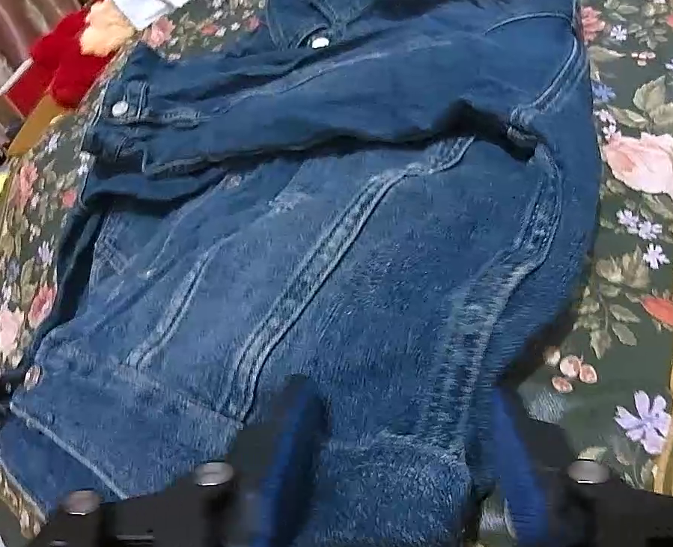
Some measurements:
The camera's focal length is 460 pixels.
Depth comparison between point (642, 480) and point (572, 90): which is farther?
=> Point (572, 90).
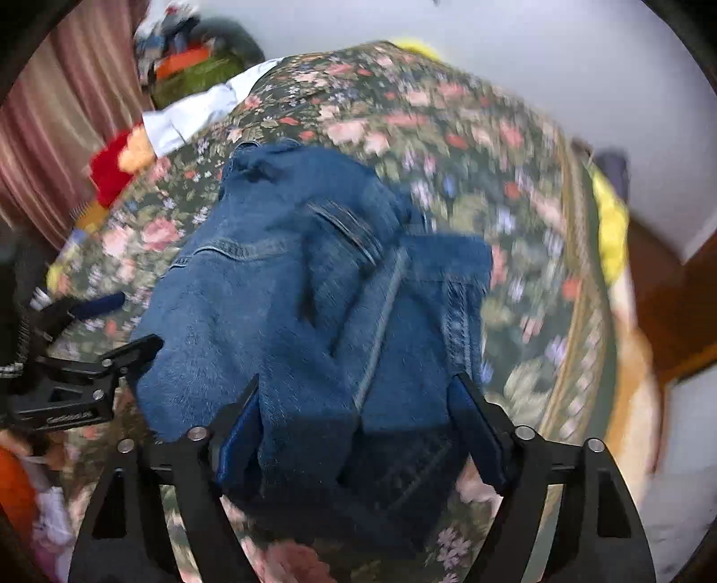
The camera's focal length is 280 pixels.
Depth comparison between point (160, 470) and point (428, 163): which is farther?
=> Point (428, 163).
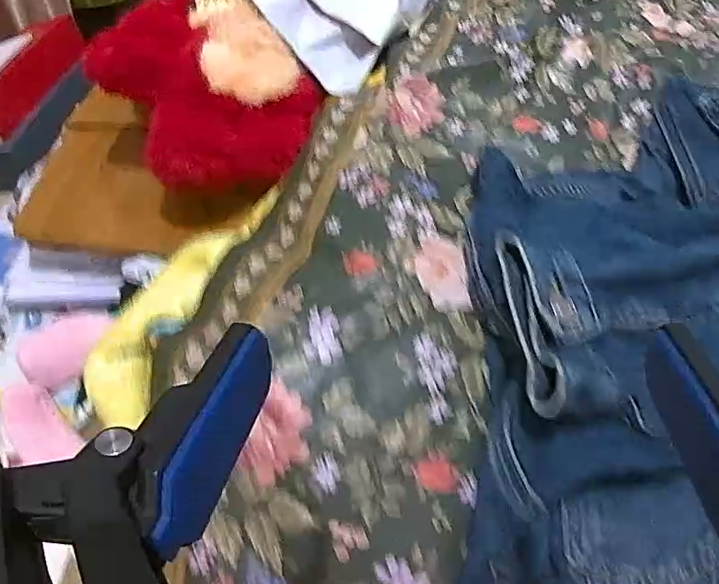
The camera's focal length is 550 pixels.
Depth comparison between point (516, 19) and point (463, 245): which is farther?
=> Point (516, 19).
